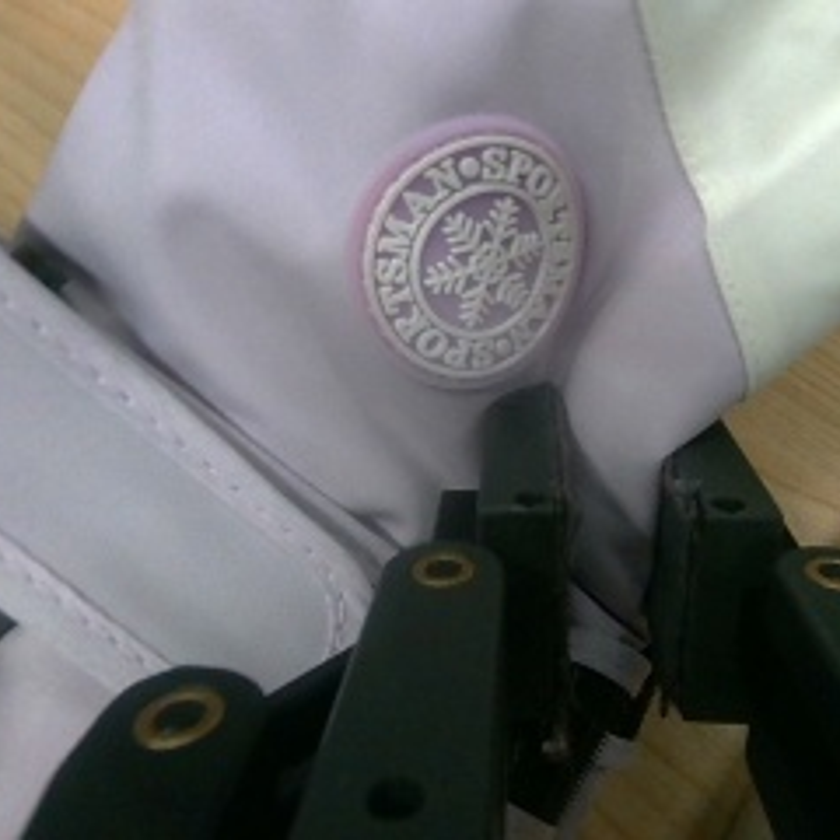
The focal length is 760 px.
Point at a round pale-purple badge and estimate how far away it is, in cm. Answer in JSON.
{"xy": [474, 218], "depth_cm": 8.6}
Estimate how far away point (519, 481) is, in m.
0.077
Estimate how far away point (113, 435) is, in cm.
8.2
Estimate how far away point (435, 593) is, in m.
0.065
